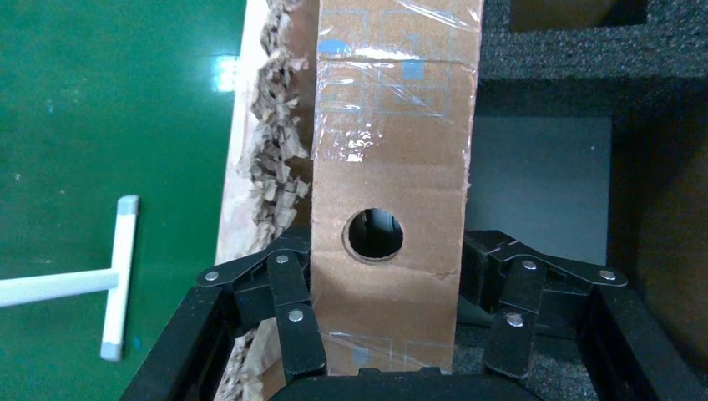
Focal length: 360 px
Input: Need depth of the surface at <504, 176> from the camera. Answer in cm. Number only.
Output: 34.5
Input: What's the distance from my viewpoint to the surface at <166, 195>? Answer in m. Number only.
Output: 0.413
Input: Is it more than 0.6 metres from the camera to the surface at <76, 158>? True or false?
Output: False.
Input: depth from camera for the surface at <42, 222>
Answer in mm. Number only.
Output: 450
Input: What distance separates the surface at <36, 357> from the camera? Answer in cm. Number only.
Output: 45.5
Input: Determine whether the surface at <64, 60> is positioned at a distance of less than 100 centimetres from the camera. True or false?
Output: True.
